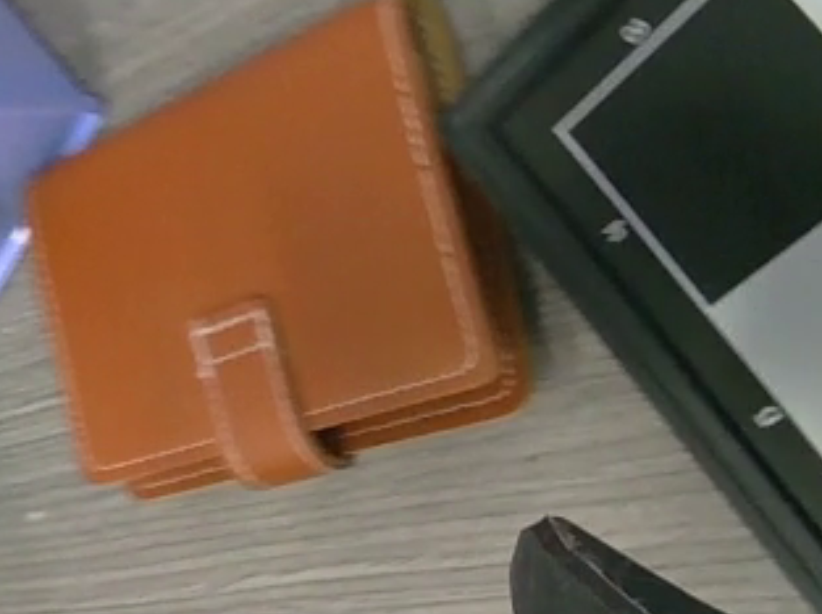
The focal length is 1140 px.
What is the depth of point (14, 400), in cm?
29.9
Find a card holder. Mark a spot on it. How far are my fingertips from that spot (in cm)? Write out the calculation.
Where the fingertips would meet: at (227, 538), depth ≈ 14.9 cm
Card holder: at (271, 247), depth ≈ 21.4 cm
Forward = object depth − fingertip depth = 21.4 − 14.9 = 6.5 cm
Right of the fingertips ≈ 0.7 cm
Down from the fingertips ≈ -4.7 cm
Distance = √(forward² + right² + down²) = √(6.5² + 0.7² + (-4.7)²) = 8.1 cm
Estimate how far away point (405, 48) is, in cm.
19.3
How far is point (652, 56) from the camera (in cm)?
16.6
